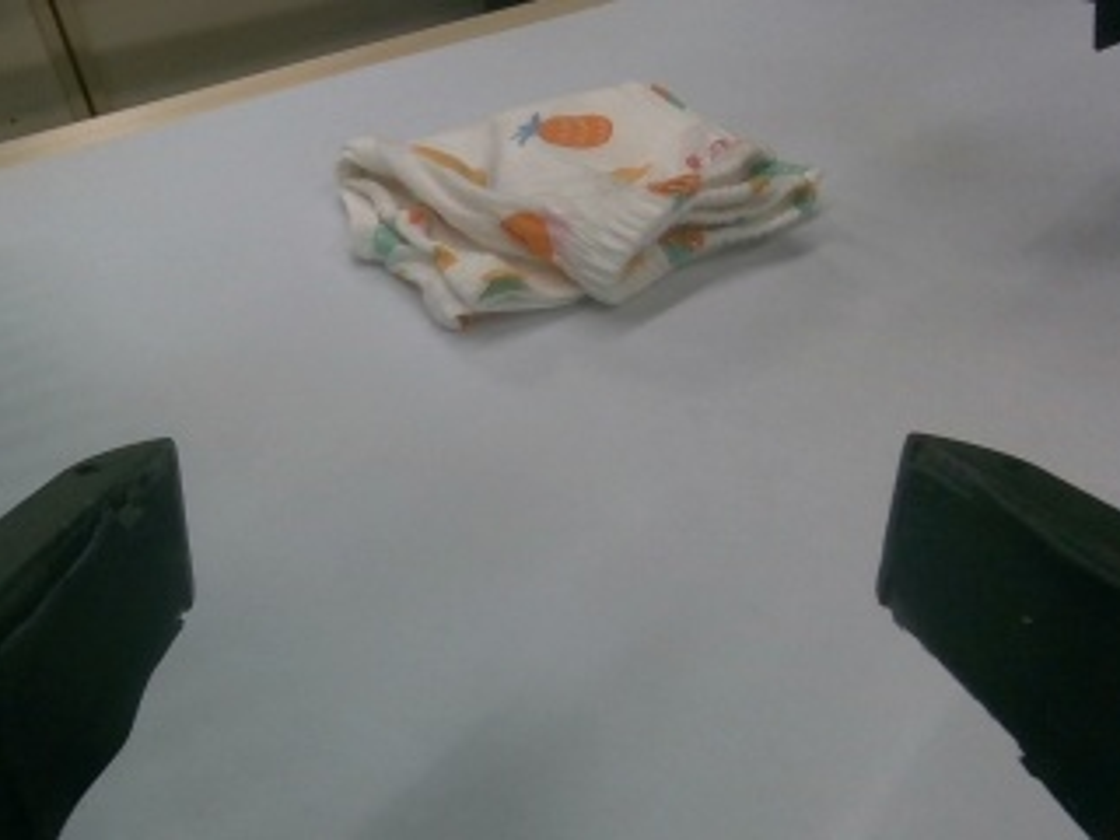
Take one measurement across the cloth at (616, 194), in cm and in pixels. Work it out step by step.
Actual span ≈ 15.1 cm
Endpoints: (355, 247), (780, 161)
Span in pixels = sqrt((780 - 355)^2 + (247 - 161)^2) = 434 px
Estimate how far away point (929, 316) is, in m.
0.24
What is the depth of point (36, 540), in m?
0.07
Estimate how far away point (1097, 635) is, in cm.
6.6
